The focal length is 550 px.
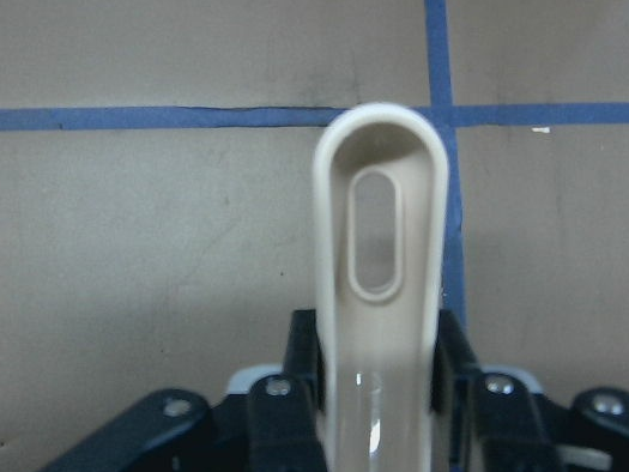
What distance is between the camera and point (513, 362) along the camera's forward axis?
233 mm

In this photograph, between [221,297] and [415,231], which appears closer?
[415,231]

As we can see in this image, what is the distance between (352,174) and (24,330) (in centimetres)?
16.3

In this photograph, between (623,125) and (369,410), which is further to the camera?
(623,125)

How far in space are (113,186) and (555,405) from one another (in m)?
0.198

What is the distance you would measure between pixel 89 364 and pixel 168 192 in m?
0.079

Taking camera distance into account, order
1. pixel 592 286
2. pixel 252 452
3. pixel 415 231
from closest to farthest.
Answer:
1. pixel 252 452
2. pixel 415 231
3. pixel 592 286

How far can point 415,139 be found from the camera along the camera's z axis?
145 mm

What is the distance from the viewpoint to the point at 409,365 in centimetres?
15.6

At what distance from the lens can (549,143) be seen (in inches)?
9.56

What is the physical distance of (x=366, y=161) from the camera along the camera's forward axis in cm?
16.2

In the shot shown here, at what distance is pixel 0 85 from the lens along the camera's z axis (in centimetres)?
24.8

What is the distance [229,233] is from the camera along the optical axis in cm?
24.0

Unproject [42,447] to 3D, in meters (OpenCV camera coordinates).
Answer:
(-0.111, 0.086, 0.232)

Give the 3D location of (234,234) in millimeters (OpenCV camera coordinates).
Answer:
(-35, -1, 240)

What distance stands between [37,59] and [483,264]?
8.56 inches

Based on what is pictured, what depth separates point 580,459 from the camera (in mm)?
105

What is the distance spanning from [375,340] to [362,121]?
63 millimetres

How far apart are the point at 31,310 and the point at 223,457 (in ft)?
0.545

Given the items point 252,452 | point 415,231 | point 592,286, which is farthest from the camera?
point 592,286

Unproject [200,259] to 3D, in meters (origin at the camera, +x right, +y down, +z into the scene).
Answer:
(-0.049, 0.010, 0.239)

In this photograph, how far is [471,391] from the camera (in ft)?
0.354
